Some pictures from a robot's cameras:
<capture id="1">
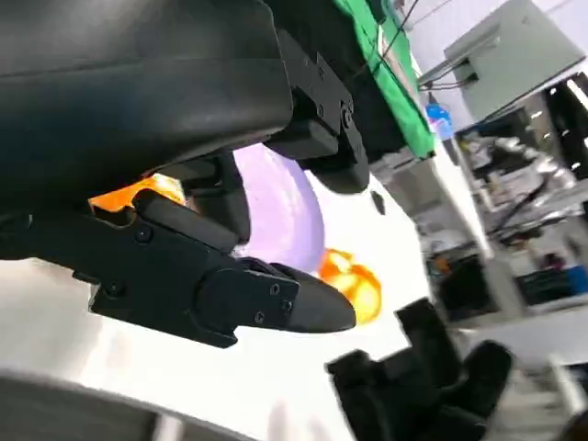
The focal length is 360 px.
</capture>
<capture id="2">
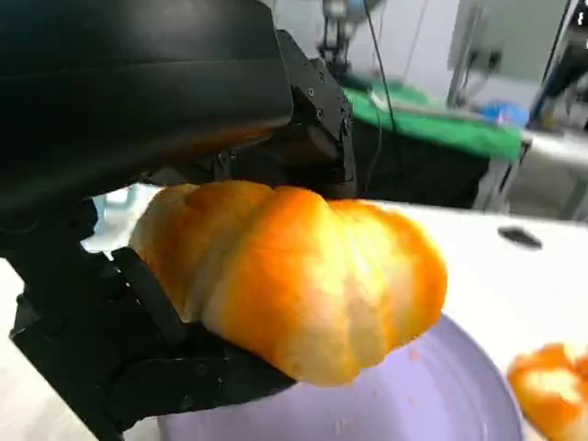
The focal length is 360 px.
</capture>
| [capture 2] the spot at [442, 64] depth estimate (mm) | 1893 |
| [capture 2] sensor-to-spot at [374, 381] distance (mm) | 231 |
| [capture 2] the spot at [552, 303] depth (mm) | 371 |
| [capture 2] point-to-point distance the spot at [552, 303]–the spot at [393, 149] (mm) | 499 |
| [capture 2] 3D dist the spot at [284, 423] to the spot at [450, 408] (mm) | 101 |
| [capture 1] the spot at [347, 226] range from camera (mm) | 594 |
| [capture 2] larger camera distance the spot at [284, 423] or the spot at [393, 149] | spot at [393, 149] |
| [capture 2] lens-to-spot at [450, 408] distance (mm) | 215 |
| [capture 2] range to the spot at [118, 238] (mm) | 341 |
